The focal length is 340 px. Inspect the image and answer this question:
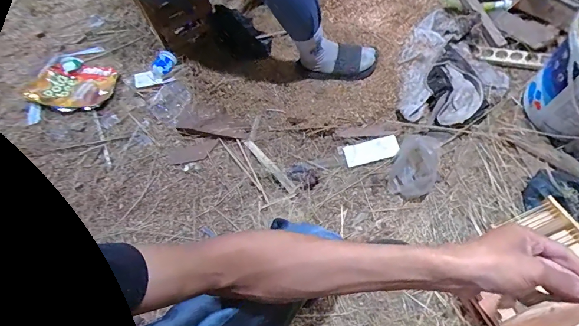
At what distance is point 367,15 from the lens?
4.025 ft

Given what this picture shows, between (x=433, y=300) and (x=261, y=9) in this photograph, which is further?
(x=261, y=9)

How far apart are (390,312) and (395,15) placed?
98.4cm

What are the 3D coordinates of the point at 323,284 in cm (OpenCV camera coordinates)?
(3.4, 12.2, 34.6)

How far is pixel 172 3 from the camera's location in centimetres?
110.2

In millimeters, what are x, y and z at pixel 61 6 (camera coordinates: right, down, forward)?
(-871, -598, 1315)

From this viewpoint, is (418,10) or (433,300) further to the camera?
(418,10)

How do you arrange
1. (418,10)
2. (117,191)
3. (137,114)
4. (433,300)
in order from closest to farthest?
(433,300)
(117,191)
(137,114)
(418,10)

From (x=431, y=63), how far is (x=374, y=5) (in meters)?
0.332

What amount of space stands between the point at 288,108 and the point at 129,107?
0.509 metres

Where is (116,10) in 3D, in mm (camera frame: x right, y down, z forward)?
(-643, -566, 1278)

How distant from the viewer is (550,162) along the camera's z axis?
0.938 metres

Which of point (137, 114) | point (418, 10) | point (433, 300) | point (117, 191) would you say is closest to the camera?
point (433, 300)

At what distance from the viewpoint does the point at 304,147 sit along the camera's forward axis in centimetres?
105.8

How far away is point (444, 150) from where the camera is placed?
3.213ft

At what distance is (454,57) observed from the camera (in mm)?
1071

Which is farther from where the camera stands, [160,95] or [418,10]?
[418,10]

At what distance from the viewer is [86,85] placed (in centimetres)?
112.1

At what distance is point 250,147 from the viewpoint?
1.037 m

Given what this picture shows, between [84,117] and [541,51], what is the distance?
4.775 feet

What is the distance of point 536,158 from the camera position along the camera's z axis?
952 mm

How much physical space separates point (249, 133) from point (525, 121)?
0.828 m

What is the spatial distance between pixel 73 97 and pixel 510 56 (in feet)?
4.665
